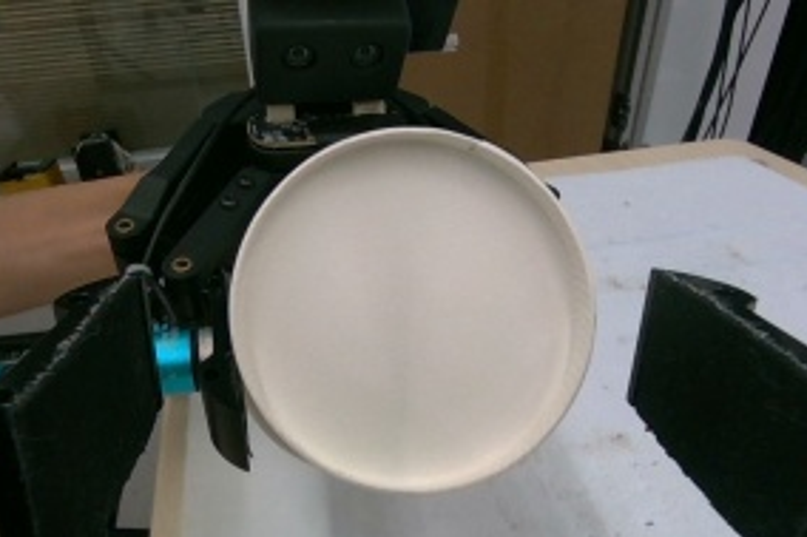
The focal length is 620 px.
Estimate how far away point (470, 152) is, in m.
0.098
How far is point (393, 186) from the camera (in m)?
0.099
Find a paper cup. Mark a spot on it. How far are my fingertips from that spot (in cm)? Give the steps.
Where the fingertips would meet: at (395, 376), depth ≈ 11.2 cm
Paper cup: at (410, 291), depth ≈ 10.2 cm
Forward = object depth − fingertip depth = 10.2 − 11.2 = -1.0 cm
Right of the fingertips ≈ 0.2 cm
Down from the fingertips ≈ -1.5 cm
Total distance = √(forward² + right² + down²) = √((-1.0)² + 0.2² + (-1.5)²) = 1.8 cm
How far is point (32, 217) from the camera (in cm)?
27.9
